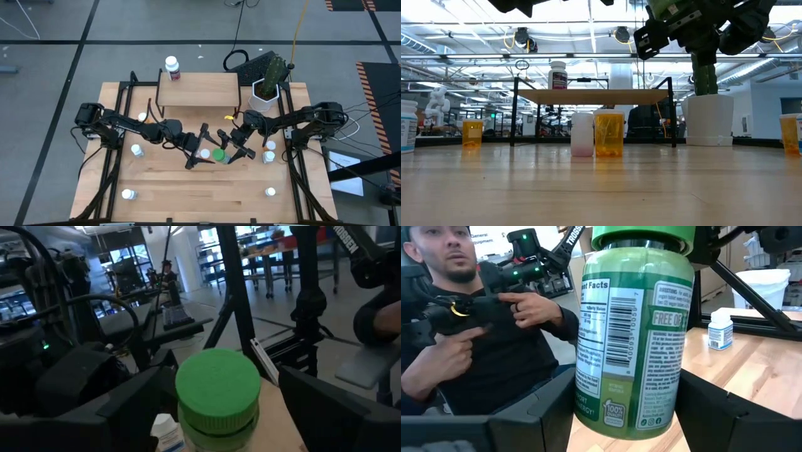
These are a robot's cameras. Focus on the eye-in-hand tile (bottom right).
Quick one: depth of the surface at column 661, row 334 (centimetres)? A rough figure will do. 8 centimetres.
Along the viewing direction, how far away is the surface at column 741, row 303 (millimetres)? 2079 millimetres.
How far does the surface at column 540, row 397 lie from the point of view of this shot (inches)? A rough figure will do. 3 inches.
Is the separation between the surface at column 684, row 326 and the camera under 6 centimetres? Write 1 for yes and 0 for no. 0
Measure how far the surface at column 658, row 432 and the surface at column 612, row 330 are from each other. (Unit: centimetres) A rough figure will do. 5 centimetres.
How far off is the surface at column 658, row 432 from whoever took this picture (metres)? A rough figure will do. 0.08 metres.
